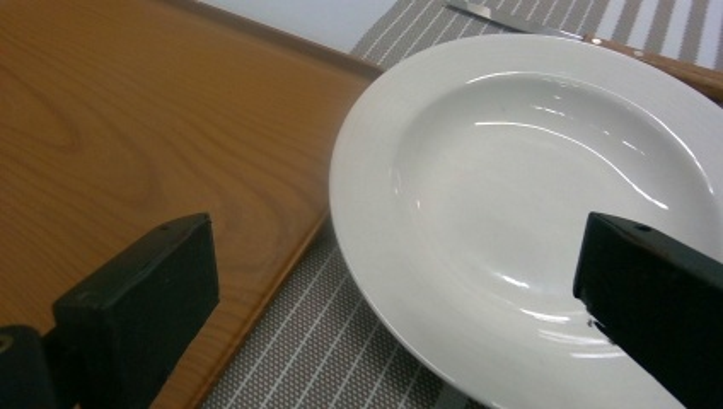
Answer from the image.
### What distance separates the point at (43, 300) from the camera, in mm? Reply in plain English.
The point at (43, 300) lies at roughly 181 millimetres from the camera.

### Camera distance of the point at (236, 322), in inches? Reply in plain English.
The point at (236, 322) lies at roughly 6.8 inches from the camera.

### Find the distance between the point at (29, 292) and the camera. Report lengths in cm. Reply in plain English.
The distance between the lens and the point at (29, 292) is 18.3 centimetres.

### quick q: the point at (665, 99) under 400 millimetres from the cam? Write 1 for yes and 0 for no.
1

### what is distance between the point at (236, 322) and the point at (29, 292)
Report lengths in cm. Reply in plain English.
The point at (236, 322) and the point at (29, 292) sit about 10.7 centimetres from each other.

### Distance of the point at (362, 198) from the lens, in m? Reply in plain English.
Measured from the camera, the point at (362, 198) is 0.175 metres away.

